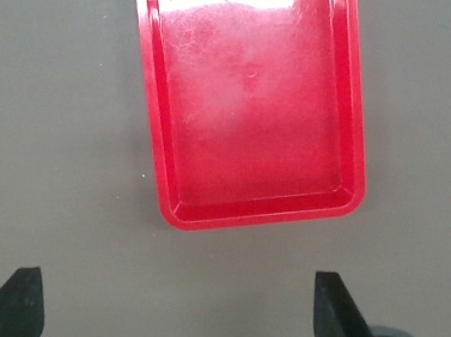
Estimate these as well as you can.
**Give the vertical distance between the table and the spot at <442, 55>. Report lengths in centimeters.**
0.0 cm

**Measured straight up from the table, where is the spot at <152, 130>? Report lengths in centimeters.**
2.8 cm

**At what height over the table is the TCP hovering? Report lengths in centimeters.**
44.3 cm

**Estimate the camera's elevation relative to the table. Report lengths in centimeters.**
59.6 cm

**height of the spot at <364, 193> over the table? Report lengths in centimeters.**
3.1 cm

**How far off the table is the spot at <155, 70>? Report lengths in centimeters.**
2.7 cm

